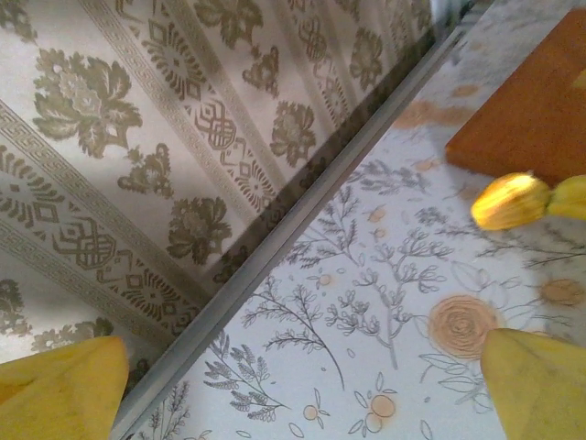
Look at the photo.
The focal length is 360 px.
true distance the surface at x=177, y=53 to the orange board at pixel x=540, y=120	275 mm.
which nearer the surface at x=286, y=360 vs the surface at x=163, y=184	The surface at x=286, y=360.
depth to the orange board at pixel x=540, y=120	260 mm.
the surface at x=10, y=167 z-depth	217 mm.
closest to lens, the surface at x=535, y=291 or the surface at x=162, y=214	The surface at x=535, y=291.
the surface at x=450, y=198 camera range	268 mm.
the surface at x=177, y=53 z-depth	268 mm.
